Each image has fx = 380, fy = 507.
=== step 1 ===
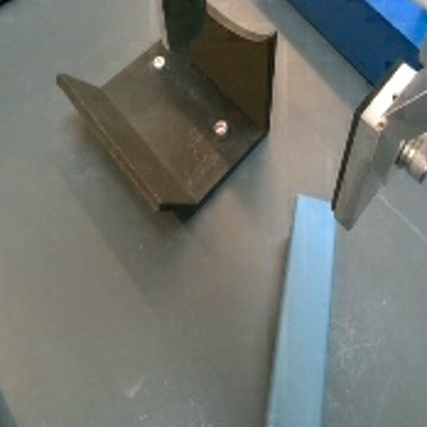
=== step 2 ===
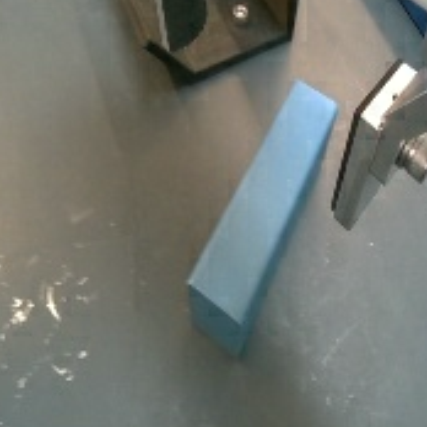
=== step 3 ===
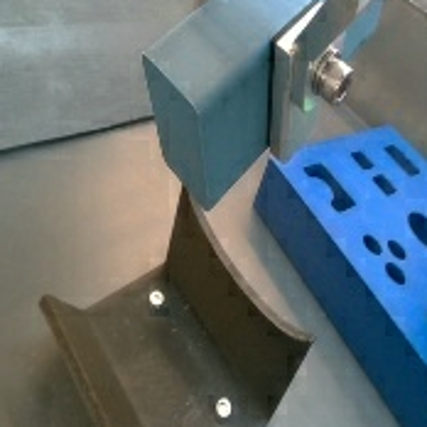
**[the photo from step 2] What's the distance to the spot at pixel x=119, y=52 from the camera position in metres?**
Approximately 0.260m.

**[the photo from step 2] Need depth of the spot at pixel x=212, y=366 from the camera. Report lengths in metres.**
Approximately 0.182m.

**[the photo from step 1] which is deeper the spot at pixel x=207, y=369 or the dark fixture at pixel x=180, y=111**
The dark fixture at pixel x=180, y=111.

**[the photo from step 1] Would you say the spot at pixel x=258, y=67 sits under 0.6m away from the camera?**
Yes.

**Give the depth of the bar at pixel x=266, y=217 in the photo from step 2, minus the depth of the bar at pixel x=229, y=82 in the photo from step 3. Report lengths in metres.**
0.046m.

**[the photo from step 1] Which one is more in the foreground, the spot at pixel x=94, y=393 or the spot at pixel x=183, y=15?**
The spot at pixel x=183, y=15.

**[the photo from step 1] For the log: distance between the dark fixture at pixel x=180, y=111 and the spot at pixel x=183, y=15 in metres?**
Approximately 0.132m.

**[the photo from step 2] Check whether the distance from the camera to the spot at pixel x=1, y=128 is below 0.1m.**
No.

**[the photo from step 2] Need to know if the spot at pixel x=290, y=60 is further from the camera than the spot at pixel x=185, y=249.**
Yes.

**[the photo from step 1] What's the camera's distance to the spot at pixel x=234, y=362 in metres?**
Approximately 0.233m.

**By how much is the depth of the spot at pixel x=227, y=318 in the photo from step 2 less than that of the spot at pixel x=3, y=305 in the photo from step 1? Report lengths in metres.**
0.103m.

